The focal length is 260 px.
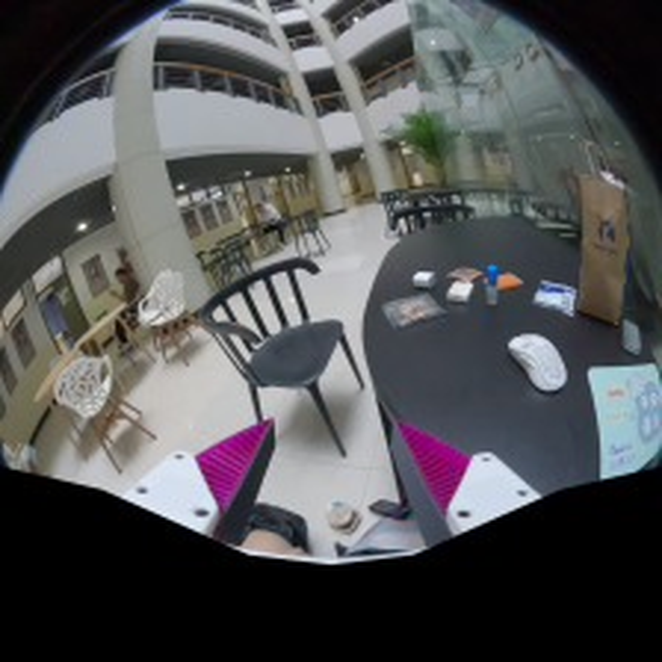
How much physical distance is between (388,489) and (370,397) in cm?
56.8

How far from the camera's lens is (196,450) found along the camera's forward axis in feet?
4.435

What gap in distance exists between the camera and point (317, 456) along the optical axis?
1145 mm

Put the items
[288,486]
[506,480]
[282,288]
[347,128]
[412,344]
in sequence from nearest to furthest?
[506,480] < [412,344] < [288,486] < [282,288] < [347,128]

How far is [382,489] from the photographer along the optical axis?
91.6 centimetres

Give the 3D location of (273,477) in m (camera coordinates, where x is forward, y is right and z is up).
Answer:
(1.088, -0.282, -0.715)

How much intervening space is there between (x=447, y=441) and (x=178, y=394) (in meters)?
2.320

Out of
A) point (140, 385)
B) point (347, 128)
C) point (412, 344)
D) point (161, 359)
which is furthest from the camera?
point (347, 128)

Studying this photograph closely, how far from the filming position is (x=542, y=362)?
0.268 m

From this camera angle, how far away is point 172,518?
0.174ft

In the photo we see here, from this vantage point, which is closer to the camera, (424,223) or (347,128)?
(424,223)

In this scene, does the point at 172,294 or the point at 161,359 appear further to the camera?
the point at 161,359

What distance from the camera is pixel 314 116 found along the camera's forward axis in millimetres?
5740

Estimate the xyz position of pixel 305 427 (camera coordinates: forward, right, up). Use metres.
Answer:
(1.328, -0.138, -0.524)

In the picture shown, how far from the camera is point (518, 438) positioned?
219 millimetres

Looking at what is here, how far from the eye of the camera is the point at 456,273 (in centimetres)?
62.8

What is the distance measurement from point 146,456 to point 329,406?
4.789 feet

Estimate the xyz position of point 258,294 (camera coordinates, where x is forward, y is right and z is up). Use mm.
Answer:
(3787, -1102, 544)

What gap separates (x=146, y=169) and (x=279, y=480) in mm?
3745

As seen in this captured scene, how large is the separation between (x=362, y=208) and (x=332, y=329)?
775.0 centimetres

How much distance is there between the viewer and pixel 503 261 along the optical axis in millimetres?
617

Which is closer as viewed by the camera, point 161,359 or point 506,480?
point 506,480

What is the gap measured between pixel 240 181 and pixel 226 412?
19.147 feet
